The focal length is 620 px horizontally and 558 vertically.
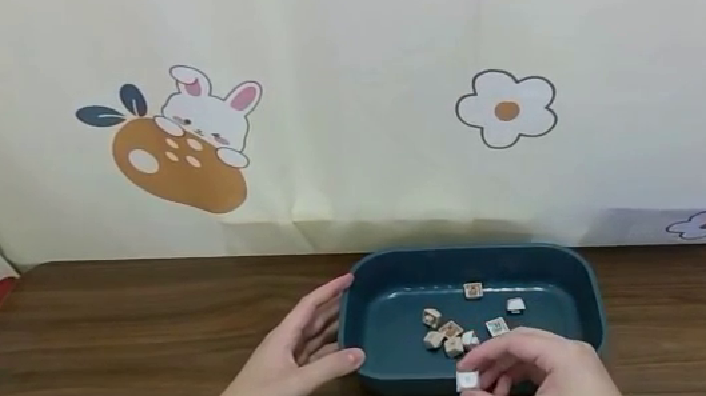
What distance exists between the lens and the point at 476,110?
0.529m

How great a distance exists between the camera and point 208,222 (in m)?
0.696

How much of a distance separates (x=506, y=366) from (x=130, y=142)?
1.355ft

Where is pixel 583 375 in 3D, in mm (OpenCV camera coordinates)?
(166, 144, 426)

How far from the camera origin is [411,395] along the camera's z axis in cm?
57.7

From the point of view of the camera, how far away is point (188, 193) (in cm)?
66.5

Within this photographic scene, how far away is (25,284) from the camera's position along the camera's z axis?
774 mm

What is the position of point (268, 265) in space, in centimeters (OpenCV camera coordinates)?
(-9.6, 8.7, 74.9)

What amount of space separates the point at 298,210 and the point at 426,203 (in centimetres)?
13.4

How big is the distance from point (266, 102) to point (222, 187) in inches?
4.99

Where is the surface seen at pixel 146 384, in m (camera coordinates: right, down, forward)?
(-0.189, 0.194, 0.621)

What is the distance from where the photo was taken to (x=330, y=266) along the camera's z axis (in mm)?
741

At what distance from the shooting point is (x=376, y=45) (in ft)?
1.638

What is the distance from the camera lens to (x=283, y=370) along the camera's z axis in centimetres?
53.1

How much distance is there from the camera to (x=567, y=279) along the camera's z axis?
0.606 metres
